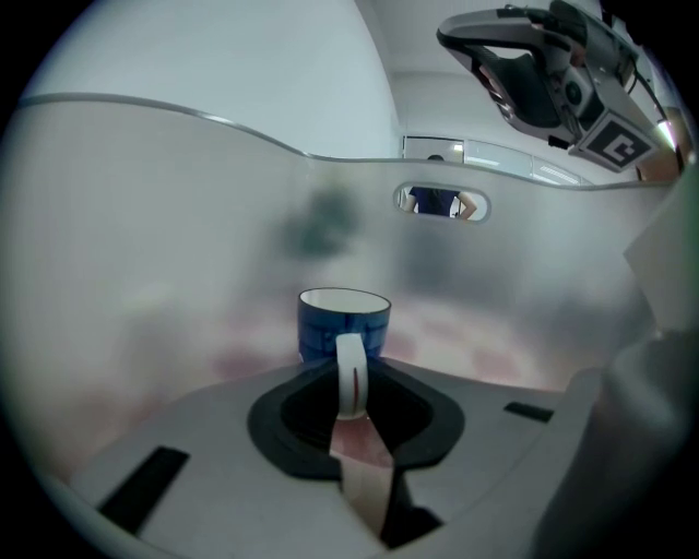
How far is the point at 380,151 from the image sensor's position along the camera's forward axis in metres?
1.08

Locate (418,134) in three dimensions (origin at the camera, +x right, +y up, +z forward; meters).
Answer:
(1.014, 2.122, 1.861)

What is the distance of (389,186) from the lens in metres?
0.14

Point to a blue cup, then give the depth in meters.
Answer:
[344, 317], 0.099 meters

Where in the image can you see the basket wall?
(164,218)

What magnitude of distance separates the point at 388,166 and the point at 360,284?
123mm

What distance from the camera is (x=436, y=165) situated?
4.79 inches

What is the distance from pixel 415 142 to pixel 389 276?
2954 millimetres

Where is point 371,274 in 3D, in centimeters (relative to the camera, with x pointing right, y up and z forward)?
(2.3, 0.4, 17.1)

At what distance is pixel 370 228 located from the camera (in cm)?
15.9

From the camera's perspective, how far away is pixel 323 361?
3.66 inches

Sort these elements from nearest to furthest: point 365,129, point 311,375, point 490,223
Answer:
point 311,375
point 490,223
point 365,129

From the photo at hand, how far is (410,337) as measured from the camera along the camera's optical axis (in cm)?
17.4

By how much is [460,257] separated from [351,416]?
157mm

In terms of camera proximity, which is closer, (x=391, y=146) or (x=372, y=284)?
(x=372, y=284)

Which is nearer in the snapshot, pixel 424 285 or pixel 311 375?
pixel 311 375

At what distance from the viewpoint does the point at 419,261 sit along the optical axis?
15.2 cm

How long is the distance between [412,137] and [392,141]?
1.20m

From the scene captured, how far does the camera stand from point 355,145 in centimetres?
72.0
